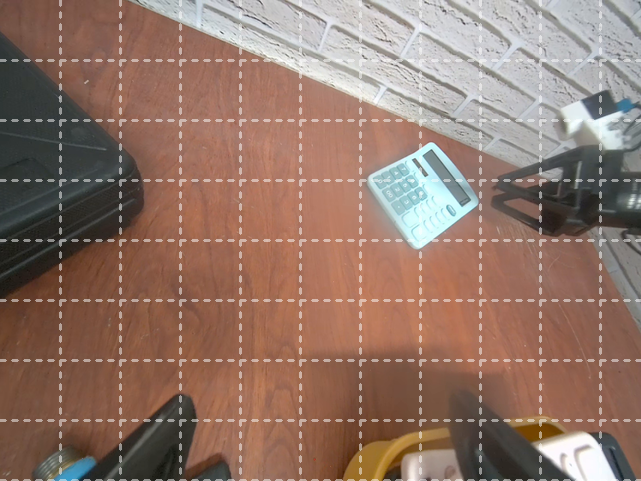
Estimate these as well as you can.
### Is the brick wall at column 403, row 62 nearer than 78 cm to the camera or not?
yes

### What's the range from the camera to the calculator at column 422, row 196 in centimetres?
39.8

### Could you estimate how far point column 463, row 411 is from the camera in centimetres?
8.7

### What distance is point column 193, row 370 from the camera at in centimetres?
20.9

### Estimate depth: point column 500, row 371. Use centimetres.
33.7

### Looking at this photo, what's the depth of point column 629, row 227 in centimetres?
30.0

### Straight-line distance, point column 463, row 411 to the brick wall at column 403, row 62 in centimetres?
54.2

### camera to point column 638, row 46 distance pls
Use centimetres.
46.7

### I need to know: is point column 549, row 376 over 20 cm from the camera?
yes

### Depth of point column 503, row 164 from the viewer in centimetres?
60.8

